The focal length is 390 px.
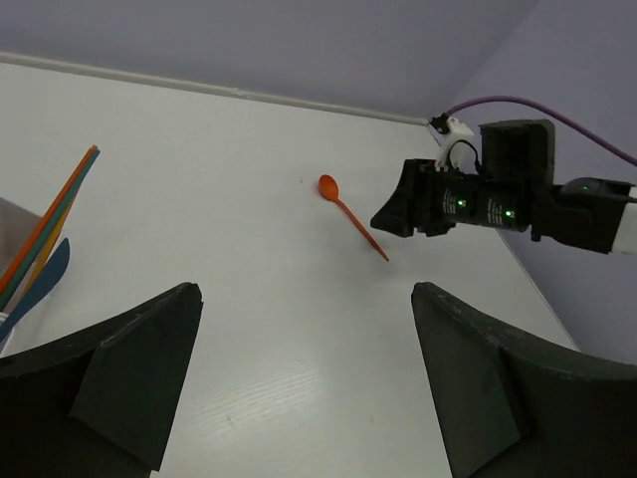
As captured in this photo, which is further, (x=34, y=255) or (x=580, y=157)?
(x=580, y=157)

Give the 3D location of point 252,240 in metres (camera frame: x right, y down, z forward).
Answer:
(-0.092, -0.006, 0.518)

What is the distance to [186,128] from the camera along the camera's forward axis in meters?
0.583

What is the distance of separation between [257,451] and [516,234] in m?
0.746

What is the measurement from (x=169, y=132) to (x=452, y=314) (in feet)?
1.813

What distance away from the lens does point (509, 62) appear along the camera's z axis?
864mm

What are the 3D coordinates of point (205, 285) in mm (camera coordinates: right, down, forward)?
(-134, 47, 449)

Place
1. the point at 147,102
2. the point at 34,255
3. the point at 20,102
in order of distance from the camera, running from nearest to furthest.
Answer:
the point at 34,255
the point at 20,102
the point at 147,102

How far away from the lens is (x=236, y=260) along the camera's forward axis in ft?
1.603

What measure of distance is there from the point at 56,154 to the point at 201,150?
0.597 feet

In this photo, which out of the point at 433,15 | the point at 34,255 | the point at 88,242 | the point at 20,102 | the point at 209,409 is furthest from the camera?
the point at 433,15

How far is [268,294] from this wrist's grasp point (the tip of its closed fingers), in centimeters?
34.1

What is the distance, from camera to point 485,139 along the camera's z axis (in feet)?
1.349

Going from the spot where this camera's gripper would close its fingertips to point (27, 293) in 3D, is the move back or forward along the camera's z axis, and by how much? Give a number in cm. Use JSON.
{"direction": "forward", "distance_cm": 12.6}

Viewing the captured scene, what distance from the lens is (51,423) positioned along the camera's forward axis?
0.068 meters

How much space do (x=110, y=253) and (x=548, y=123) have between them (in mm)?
477

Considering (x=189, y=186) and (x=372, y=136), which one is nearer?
(x=189, y=186)

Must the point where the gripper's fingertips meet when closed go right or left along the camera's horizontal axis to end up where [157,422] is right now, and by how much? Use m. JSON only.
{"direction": "left", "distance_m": 0.041}

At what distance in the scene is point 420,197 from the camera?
497 millimetres

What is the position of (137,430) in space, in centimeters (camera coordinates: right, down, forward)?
(-4.7, 4.8, 9.9)

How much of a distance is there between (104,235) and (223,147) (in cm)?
23.5

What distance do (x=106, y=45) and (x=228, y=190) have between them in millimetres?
290

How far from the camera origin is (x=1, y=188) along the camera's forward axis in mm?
403

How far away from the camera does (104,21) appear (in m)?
0.543

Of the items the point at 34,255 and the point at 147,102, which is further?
the point at 147,102

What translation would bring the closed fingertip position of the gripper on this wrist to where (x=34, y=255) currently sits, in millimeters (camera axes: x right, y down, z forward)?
(-228, -7, 165)

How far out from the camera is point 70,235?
409 millimetres
